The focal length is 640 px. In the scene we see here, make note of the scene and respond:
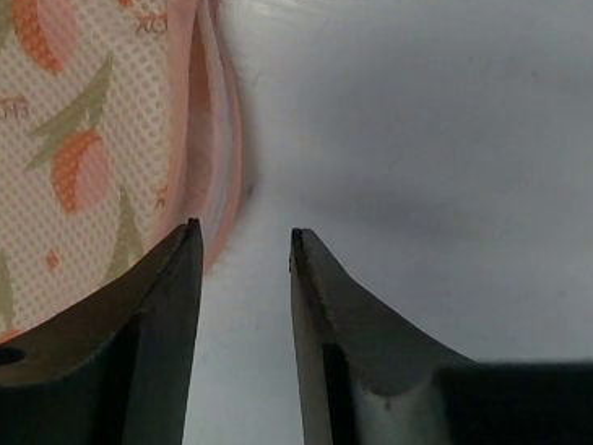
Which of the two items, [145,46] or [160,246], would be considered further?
[145,46]

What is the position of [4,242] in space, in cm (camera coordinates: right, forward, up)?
(-10.0, 21.4, -0.7)

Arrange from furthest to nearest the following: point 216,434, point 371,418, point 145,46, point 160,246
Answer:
point 216,434 → point 145,46 → point 160,246 → point 371,418

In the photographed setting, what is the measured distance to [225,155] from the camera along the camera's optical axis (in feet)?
0.682

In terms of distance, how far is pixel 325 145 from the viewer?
0.741ft

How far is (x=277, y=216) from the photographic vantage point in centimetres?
23.4

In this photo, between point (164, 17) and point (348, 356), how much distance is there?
13.9 centimetres

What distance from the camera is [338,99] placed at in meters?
0.221

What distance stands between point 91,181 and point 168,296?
0.370 feet

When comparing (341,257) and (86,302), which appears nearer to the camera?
(86,302)

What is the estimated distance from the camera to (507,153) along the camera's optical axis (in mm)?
225

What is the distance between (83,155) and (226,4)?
70 mm

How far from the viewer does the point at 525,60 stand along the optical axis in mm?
216

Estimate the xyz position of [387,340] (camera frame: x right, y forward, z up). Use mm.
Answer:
(12, 85, -15)

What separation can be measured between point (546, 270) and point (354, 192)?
76mm

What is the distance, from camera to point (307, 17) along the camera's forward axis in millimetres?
213

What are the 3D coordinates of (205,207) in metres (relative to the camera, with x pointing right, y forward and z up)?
(-0.030, 0.206, 0.005)

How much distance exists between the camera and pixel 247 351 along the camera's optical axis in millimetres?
250

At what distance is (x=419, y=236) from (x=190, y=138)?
0.092 m

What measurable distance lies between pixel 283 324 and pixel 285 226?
39 mm

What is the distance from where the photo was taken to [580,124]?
0.727 feet

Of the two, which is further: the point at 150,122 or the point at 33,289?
the point at 33,289

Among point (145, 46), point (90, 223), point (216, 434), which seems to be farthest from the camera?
point (216, 434)
